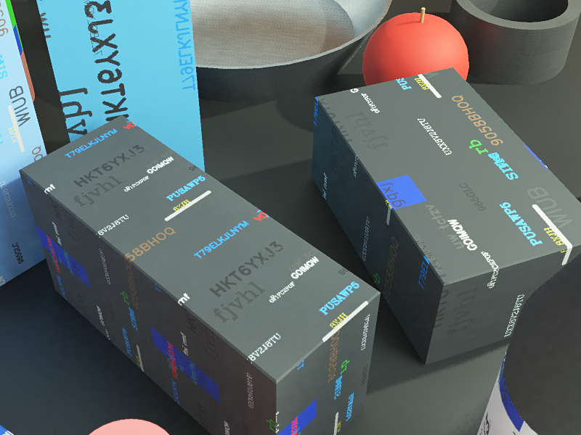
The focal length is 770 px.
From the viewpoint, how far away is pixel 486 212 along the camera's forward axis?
0.394 metres

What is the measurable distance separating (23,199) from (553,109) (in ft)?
1.232

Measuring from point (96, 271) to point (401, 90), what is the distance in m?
0.215

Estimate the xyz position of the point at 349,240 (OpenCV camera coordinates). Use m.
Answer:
(0.036, 0.014, 0.470)

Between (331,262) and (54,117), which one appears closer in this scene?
(331,262)

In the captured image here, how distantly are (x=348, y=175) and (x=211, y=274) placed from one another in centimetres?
14.3

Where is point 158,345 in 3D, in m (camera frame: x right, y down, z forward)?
(-0.062, 0.060, 0.362)

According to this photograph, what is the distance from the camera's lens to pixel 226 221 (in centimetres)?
35.0

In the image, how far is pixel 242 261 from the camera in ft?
1.092

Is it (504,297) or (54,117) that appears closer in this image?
(504,297)

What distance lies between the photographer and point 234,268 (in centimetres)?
33.0

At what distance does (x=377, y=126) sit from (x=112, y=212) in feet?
0.549

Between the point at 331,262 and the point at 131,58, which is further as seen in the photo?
the point at 131,58

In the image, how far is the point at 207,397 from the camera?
1.152 feet

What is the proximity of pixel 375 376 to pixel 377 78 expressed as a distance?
21.9 centimetres

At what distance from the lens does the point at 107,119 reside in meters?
0.425

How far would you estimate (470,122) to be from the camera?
448 millimetres

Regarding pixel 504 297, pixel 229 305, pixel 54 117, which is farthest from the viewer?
pixel 54 117

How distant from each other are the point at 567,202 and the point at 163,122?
22.3 centimetres

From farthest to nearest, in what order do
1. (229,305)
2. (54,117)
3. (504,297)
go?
(54,117), (504,297), (229,305)

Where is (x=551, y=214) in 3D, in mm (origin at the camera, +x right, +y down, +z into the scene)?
(133, -1, 394)

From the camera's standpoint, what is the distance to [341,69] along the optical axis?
1.968ft

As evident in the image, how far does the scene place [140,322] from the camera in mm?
363
